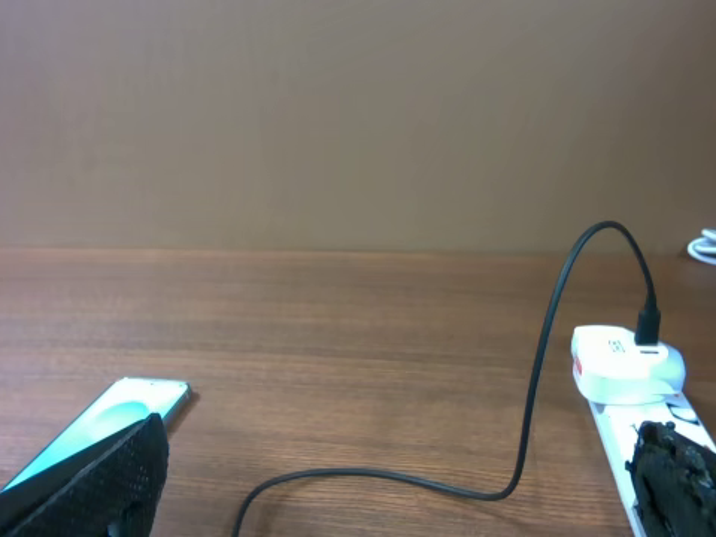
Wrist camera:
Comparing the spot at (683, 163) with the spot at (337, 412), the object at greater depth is the spot at (683, 163).
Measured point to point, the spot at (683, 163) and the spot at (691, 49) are 126 mm apart.
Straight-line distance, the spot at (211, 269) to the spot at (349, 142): 236 mm.
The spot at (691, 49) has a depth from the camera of 489 mm.
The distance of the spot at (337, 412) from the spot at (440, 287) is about 224 mm.
